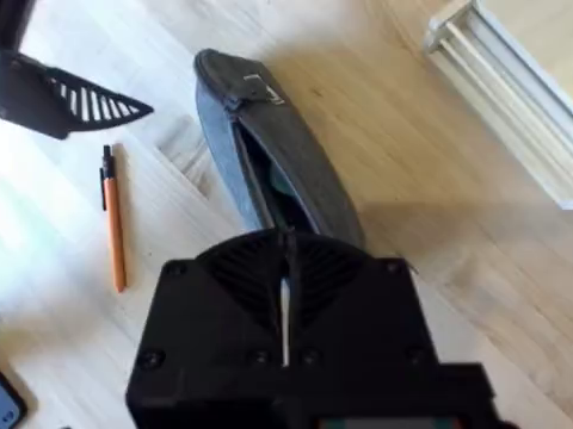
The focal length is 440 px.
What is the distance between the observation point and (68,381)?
0.44m

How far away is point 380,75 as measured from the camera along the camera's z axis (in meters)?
0.41

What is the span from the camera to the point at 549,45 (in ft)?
1.07

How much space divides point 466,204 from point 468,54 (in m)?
0.13

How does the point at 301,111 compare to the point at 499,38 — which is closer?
the point at 499,38

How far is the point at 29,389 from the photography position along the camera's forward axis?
1.465ft

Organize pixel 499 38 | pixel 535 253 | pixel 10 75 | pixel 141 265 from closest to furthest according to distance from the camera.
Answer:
pixel 10 75, pixel 499 38, pixel 535 253, pixel 141 265

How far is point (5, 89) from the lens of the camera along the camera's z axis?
0.925ft

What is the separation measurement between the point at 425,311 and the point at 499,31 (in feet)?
0.78

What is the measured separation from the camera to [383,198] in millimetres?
399

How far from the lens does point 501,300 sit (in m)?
0.38

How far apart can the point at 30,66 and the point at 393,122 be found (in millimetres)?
292

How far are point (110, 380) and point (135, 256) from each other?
126 millimetres

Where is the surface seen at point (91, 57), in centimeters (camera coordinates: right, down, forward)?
(-20.5, -16.5, 45.2)

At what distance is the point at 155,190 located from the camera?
17.06 inches

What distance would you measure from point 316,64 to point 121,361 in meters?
0.35

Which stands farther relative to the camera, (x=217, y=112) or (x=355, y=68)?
(x=355, y=68)

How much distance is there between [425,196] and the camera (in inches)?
15.48

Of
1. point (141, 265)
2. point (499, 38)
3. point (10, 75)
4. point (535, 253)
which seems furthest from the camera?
point (141, 265)

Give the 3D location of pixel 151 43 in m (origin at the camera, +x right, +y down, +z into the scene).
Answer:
(-0.139, -0.176, 0.443)

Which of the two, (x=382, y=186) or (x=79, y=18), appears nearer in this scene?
(x=382, y=186)

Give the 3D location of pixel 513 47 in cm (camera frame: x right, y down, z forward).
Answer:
(17.3, -12.8, 33.3)

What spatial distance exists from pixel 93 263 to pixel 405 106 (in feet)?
1.12
